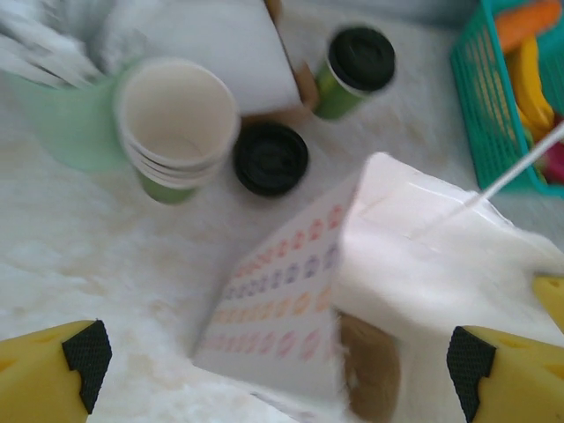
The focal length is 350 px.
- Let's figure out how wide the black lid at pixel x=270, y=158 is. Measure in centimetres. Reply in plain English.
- I'd put it at 8.8 cm.
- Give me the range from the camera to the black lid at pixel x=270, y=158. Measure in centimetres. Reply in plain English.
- That's 43.0 cm.
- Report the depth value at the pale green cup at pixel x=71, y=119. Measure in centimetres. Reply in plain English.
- Estimated at 27.0 cm.
